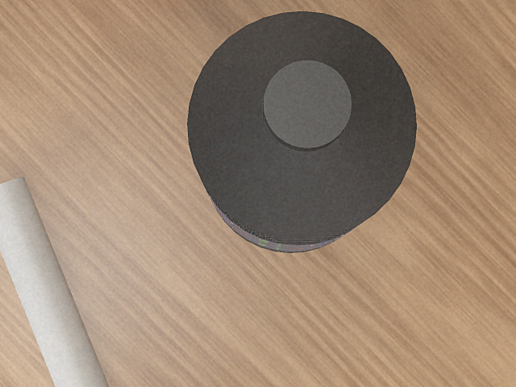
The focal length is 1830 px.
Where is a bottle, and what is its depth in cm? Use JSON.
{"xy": [301, 129], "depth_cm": 62.1}
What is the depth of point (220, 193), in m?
0.693
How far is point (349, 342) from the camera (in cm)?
92.7
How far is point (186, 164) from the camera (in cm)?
93.2
